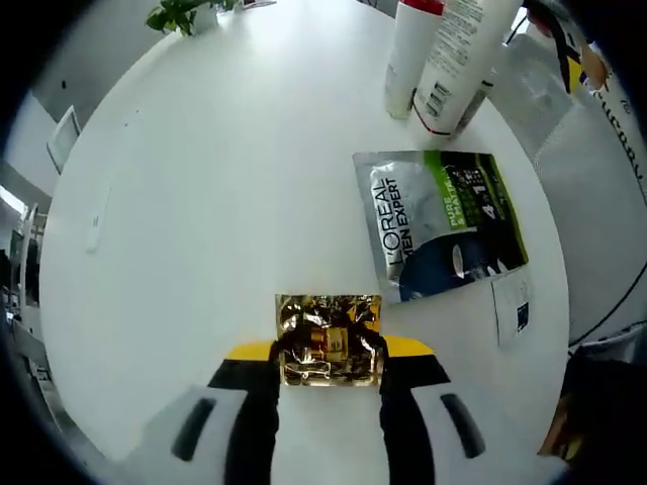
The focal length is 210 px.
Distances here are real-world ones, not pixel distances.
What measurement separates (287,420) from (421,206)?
18.5 centimetres

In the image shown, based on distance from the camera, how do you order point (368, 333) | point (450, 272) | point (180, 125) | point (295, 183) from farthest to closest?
point (180, 125)
point (295, 183)
point (450, 272)
point (368, 333)

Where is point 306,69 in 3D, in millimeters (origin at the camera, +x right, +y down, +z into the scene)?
(-27, -220, 205)

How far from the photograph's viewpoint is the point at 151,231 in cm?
14.9

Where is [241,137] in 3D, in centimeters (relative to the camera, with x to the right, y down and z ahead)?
(-8.2, -9.8, 17.2)

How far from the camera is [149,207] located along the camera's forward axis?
156 mm

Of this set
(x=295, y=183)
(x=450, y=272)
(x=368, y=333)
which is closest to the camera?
(x=368, y=333)

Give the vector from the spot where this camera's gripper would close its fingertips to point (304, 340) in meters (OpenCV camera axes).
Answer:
(-0.011, 0.006, -0.011)

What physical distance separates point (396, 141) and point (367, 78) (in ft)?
0.37

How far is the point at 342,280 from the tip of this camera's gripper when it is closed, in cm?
3.0

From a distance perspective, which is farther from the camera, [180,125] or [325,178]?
[180,125]

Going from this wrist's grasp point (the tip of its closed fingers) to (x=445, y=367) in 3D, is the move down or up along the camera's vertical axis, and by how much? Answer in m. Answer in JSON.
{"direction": "down", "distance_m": 0.041}

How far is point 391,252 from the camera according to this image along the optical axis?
5.50 inches

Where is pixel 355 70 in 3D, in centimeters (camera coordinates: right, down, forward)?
(3.4, -21.6, 20.3)

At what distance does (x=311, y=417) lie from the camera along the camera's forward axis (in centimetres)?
11.0

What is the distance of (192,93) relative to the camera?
207 mm

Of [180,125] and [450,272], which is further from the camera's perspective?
[180,125]

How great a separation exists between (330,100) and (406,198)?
13.0cm

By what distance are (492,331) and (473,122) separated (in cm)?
22.7

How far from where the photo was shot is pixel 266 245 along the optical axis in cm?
14.4

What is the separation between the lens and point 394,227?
14.4 centimetres

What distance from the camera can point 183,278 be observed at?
137 millimetres

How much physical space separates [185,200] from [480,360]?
28.1cm

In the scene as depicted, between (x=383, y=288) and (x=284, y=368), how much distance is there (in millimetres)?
81

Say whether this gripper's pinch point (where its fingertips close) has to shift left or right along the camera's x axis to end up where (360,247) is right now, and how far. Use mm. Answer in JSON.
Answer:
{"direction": "right", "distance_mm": 24}

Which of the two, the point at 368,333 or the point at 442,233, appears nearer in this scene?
the point at 368,333

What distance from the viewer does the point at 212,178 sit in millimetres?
160
